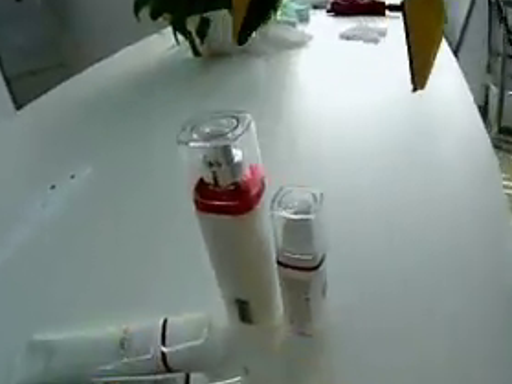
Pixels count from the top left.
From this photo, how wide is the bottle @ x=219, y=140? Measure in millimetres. 38 mm
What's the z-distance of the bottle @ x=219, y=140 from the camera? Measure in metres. 0.206 m
